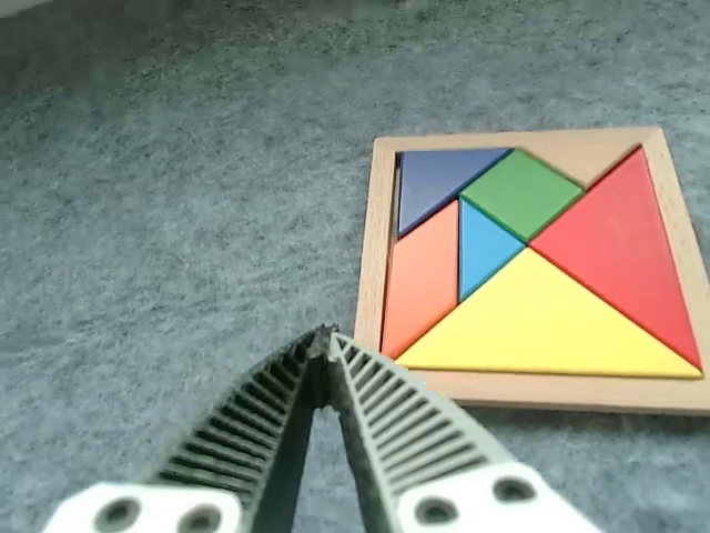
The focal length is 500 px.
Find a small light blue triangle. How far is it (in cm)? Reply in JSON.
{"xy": [483, 248], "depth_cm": 19.1}
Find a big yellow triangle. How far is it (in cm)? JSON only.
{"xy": [544, 328], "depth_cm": 16.9}
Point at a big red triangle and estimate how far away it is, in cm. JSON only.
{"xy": [615, 254], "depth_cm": 17.9}
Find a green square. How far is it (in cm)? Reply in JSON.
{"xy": [521, 191], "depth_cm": 20.0}
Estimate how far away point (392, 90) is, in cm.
26.0
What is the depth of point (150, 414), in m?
0.185
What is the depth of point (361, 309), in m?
0.186
